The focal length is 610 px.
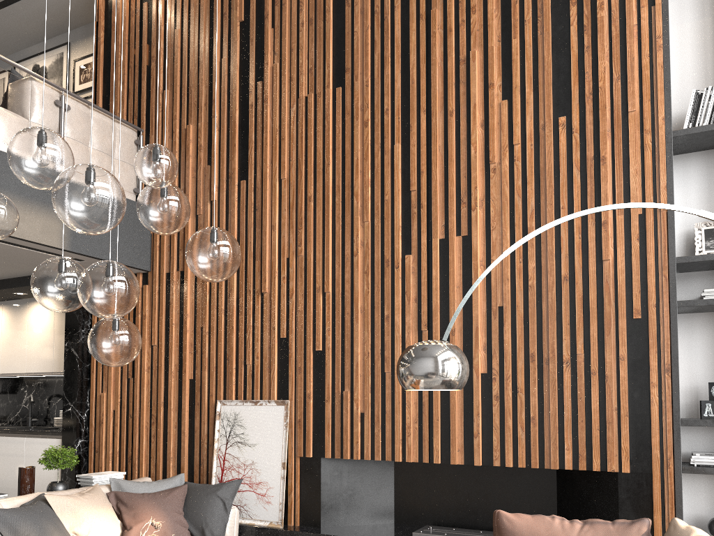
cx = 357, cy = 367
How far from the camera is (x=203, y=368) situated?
5301 mm

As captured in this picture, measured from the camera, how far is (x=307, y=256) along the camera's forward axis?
4.88 metres

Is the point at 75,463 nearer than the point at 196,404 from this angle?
Yes

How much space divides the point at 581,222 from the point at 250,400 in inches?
112

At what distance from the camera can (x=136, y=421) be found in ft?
18.5

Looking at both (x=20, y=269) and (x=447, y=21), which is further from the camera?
(x=20, y=269)

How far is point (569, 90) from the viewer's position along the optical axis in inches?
160

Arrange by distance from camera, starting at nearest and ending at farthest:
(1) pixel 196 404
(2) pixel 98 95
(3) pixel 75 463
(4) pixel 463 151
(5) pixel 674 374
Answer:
(5) pixel 674 374
(4) pixel 463 151
(3) pixel 75 463
(1) pixel 196 404
(2) pixel 98 95

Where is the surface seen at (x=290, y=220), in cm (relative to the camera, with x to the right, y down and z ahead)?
(-54, -120, 499)

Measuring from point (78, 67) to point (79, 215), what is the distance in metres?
6.20

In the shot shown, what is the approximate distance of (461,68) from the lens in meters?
4.39

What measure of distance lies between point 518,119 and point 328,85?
161 centimetres

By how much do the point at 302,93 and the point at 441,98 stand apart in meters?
1.22

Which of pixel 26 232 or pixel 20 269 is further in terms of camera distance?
pixel 20 269

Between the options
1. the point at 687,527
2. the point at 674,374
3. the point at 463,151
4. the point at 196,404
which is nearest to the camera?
the point at 687,527

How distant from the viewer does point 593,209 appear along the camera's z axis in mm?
2720

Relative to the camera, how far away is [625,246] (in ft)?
12.6

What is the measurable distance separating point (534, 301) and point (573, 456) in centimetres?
105

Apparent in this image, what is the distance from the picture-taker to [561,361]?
4.00 metres

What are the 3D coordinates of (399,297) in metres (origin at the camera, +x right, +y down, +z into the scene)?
(0.31, -0.51, 4.51)

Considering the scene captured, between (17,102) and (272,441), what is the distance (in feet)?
10.6

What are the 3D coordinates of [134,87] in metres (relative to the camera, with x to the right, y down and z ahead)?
(-2.15, -2.70, 5.90)

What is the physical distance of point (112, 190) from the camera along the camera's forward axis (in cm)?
205
